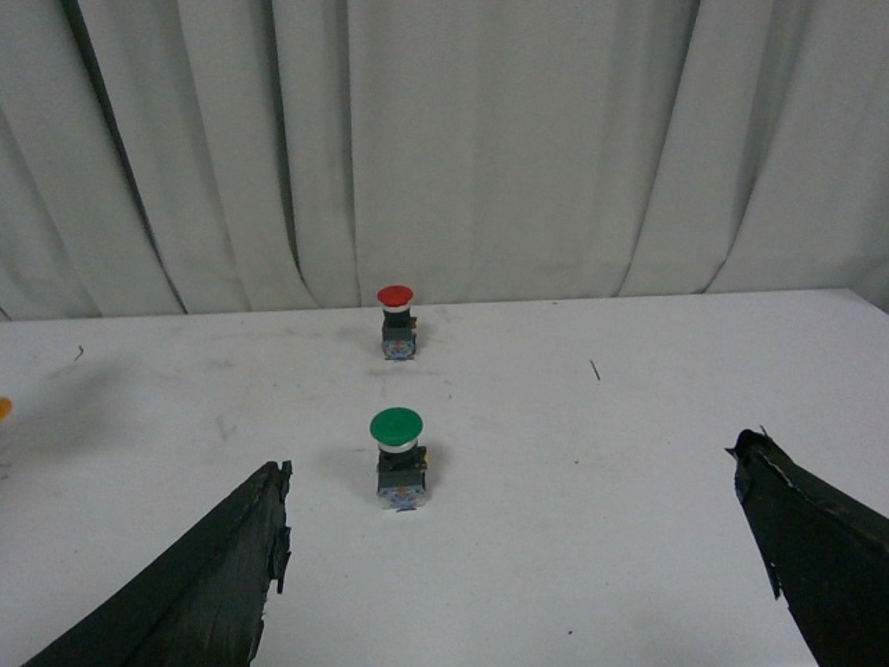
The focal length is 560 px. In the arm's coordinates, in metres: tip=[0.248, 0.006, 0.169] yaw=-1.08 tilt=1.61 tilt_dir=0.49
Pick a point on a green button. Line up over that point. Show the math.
Green button: pixel (396, 427)
Where the gripper would land: below the image
Offset right in the image ~ -0.050 m
Offset up in the image ~ 0.247 m
Image right, in the arm's axes = (cos(yaw), sin(yaw)) = (cos(-1.08), sin(-1.08)) = (0.471, -0.882)
Image up, in the arm's axes = (-sin(yaw), cos(yaw)) = (0.882, 0.471)
Move = offset right * image right + offset up * image up = -0.050 * (0.471, -0.882) + 0.247 * (0.882, 0.471) = (0.194, 0.160) m
New position = tip + move = (0.248, 0.006) + (0.194, 0.160) = (0.442, 0.166) m
Distance to move = sqrt(0.194**2 + 0.160**2) = 0.251 m
Lined up before moving (within 0.02 m)? 0.251 >= 0.02, so no
